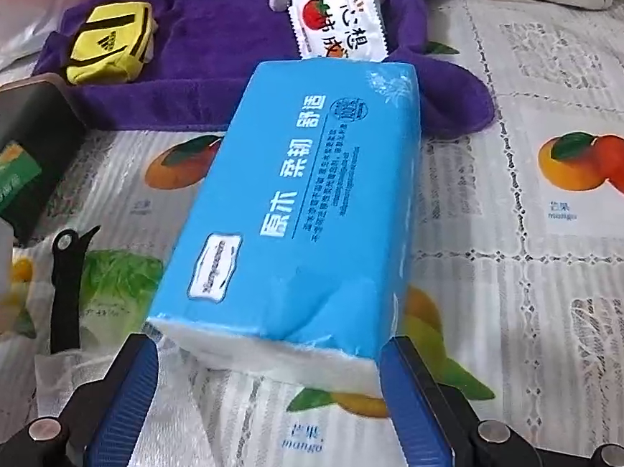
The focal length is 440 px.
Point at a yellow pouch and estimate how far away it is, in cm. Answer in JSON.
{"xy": [114, 41], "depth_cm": 36.2}
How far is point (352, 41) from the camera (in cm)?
26.6
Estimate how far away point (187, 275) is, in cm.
16.5
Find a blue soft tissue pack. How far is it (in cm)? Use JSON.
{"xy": [286, 278], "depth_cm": 15.2}
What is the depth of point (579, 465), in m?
0.06
